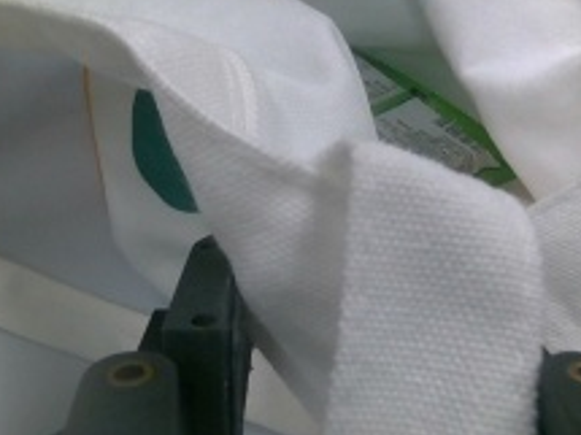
* **depth reading for the point at (285,182):** 3.2 inches.
* **real distance the white handle strap at (422,366) to the point at (285,182):** 1.2 inches.
* **the point at (560,401) camera depth:** 2.5 inches.
* **farther from viewpoint the white handle strap at (422,366) vs the point at (560,217):** The point at (560,217).
* **Euclidean distance the point at (68,233) to the point at (114,39):** 6.2 inches.
* **more remote of the point at (68,233) and the point at (374,409):** The point at (68,233).
